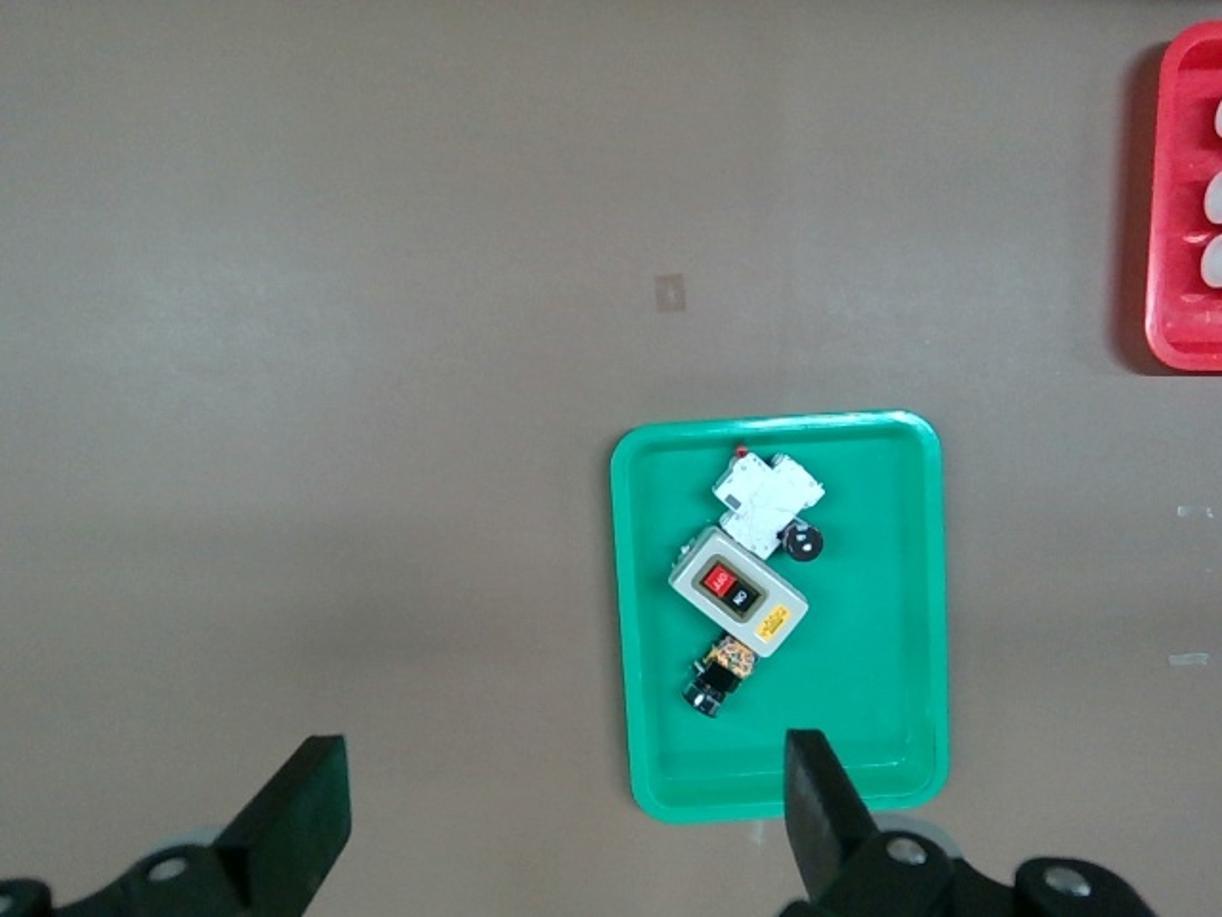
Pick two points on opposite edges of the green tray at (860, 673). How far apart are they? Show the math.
Physical size ≈ 26.5 cm
Opposite edges: (621, 626), (943, 607)
Apparent size = sqrt((943 - 621)^2 + (626 - 607)^2) = 323 px
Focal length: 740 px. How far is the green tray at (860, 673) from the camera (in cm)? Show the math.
Depth = focal length * physical size / apparent size = 740 * 26.5 / 323 = 60.7 cm
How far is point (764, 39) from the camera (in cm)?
58.1
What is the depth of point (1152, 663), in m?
0.629
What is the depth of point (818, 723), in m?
0.630
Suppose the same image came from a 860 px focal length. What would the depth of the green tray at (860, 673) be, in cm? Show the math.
Depth = focal length * physical size / apparent size = 860 * 26.5 / 323 = 70.6 cm
